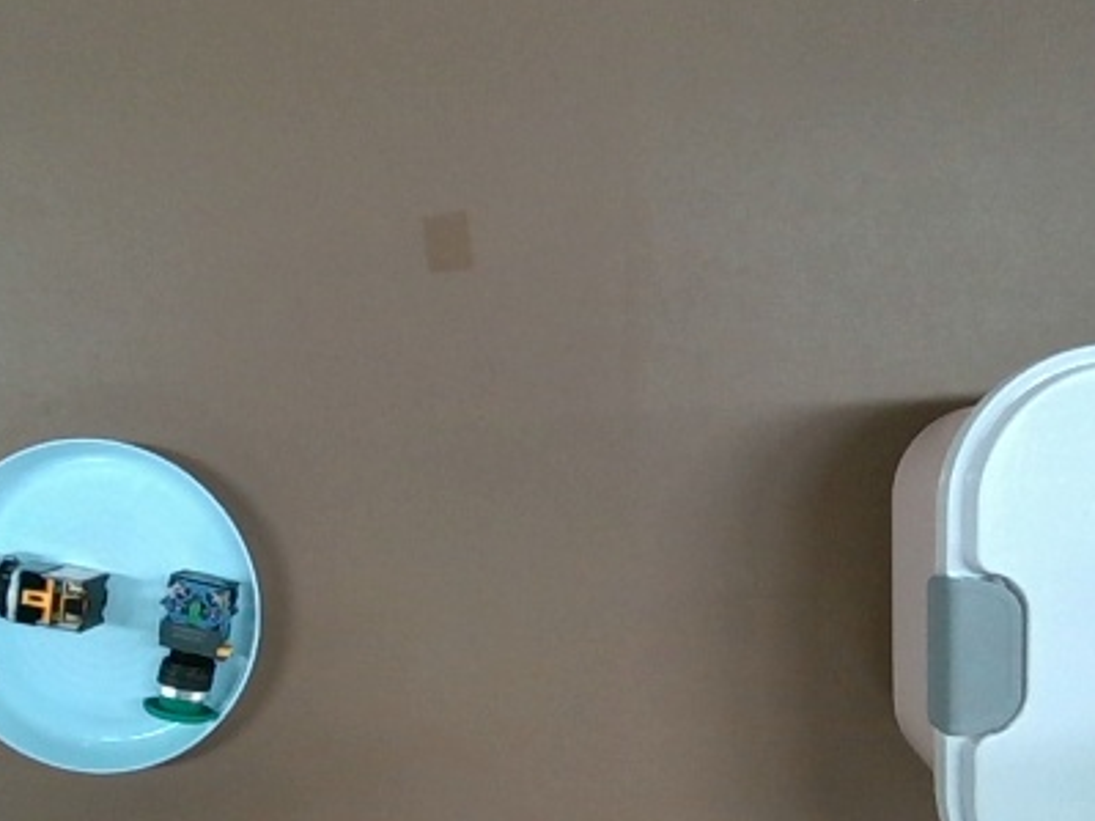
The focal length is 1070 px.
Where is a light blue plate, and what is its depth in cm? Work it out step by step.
Position in the image: (105, 506)
Edge pixels: (93, 440), (93, 772)
Span in pixels = 772 - 440 = 332 px
True span ~ 18.4 cm
Depth = focal length * true span / span in pixels = 1070 * 18.4 / 332 = 59.3 cm
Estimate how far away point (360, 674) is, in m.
0.592
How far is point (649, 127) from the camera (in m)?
0.544
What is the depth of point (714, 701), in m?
0.585
